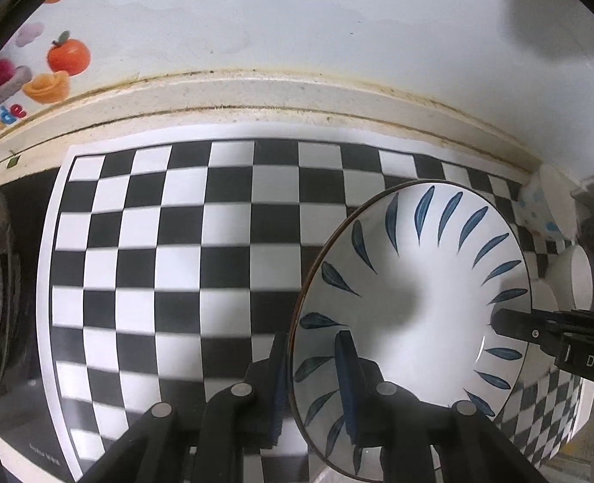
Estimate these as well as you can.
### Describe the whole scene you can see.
A white plate with blue leaf-shaped marks and a dark rim is held up by black gripper fingers over a black-and-white checkered surface. White cups or bowls stand along the right side. Behind the surface is a pale wall with brownish stains along its base and colorful fruit pictures in the upper left corner.

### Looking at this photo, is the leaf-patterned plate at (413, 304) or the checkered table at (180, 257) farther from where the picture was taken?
checkered table

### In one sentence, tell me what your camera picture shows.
It shows a white plate with a blue leaf pattern at black gripper fingers, above a black-and-white checkered surface with white dishes off to the right.

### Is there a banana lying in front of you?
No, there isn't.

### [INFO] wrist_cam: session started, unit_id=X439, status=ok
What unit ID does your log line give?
X439

